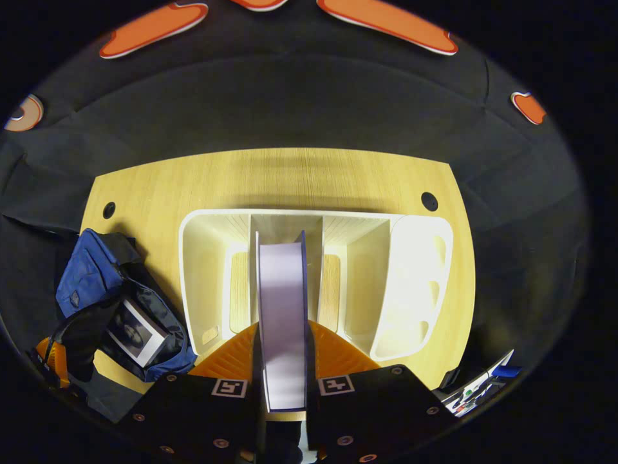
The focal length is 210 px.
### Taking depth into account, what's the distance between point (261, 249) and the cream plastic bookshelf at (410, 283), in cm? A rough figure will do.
20 cm

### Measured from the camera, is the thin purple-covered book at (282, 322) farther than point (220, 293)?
No

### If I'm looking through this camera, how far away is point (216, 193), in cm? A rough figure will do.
40 cm

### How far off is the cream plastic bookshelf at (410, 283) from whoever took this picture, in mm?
237 mm

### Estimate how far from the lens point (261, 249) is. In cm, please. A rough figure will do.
14 cm

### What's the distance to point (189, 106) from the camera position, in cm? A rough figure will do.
21 cm

